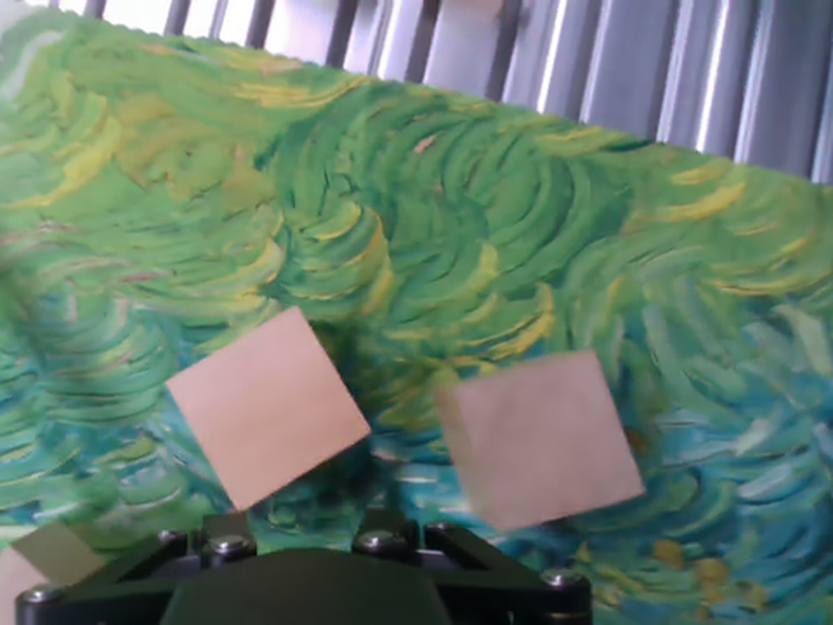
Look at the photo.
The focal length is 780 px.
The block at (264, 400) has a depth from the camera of 0.304 metres.
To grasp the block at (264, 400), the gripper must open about 0.059 metres.
